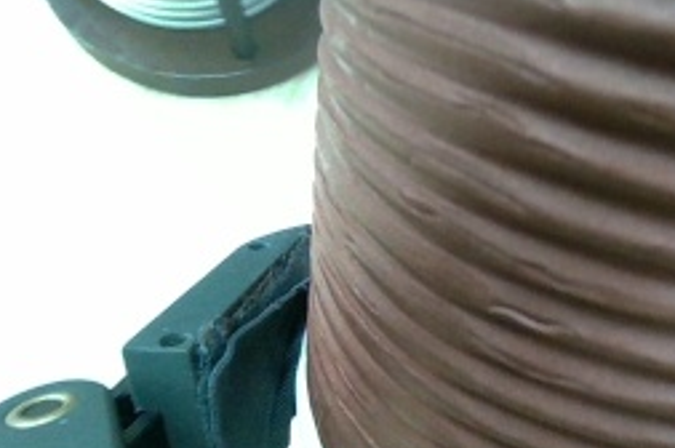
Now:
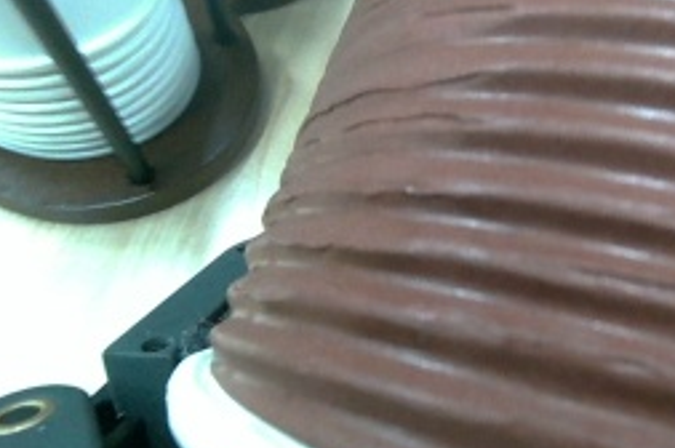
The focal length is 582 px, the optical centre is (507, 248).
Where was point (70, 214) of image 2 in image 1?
[176, 83]
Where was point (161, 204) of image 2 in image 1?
[260, 82]
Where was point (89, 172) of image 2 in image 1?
[196, 42]
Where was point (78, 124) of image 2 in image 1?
out of view
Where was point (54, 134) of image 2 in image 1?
out of view
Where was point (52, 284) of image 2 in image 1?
[156, 148]
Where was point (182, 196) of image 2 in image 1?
[280, 76]
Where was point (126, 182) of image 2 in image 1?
[231, 56]
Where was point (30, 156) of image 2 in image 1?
[143, 21]
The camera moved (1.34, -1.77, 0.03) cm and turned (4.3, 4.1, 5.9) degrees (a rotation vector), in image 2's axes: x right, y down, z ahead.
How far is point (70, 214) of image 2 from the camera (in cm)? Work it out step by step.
In image 1: (176, 83)
Lens distortion: small
Without the rotation = (176, 83) rotated by (-4.3, -4.1, -5.9) degrees = (111, 161)
Shift in y = 161 - 214 = -53 px
Pixels from centre = 161 - 248 = -87 px
Depth = (focal length × move down - pixels from centre × move ahead) / shift = (582 × (-1.77) - (-87) × 0.03) / (-53) = (-1030.14 - (-2.61)) / (-53) = -1027.53 / (-53) = 19.4 cm
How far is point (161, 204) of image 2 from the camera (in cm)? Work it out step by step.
In image 1: (260, 82)
Lens distortion: small
Without the rotation = (260, 82) rotated by (-4.3, -4.1, -5.9) degrees = (200, 152)
Shift in y = 152 - 204 = -52 px
Pixels from centre = 152 - 248 = -96 px
Depth = (focal length × move down - pixels from centre × move ahead) / shift = (582 × (-1.77) - (-96) × 0.03) / (-52) = (-1030.14 - (-2.88)) / (-52) = -1027.26 / (-52) = 19.8 cm
